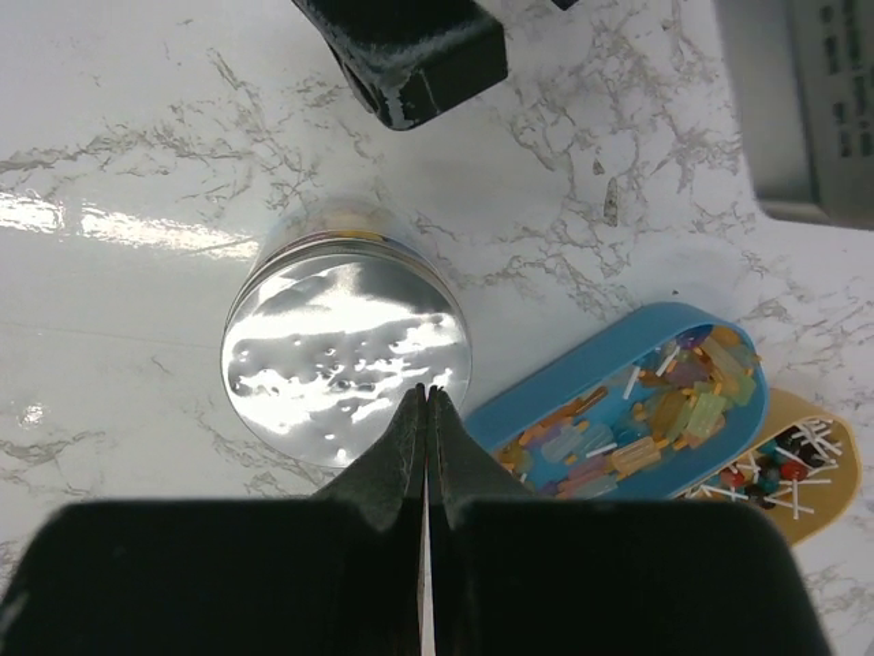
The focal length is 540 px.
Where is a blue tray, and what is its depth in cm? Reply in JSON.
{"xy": [615, 349], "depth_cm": 29.4}
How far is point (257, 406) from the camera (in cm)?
17.7
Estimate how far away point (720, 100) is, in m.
0.28
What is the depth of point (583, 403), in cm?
31.8
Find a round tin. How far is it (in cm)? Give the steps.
Position in the image: (344, 320)
Opposite edges: (226, 391), (439, 276)
Size in pixels = sqrt((439 - 226)^2 + (391 - 276)^2) = 242 px
Physical size ≈ 7.9 cm
Depth = focal length * physical size / size in pixels = 540 * 7.9 / 242 = 17.6 cm
